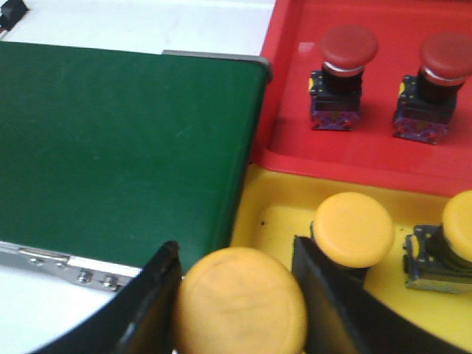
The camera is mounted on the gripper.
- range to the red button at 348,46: 23.9 centimetres
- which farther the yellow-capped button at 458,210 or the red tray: The red tray
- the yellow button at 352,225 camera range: 17.7 centimetres
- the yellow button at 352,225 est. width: 3.7 centimetres
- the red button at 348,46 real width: 3.6 centimetres
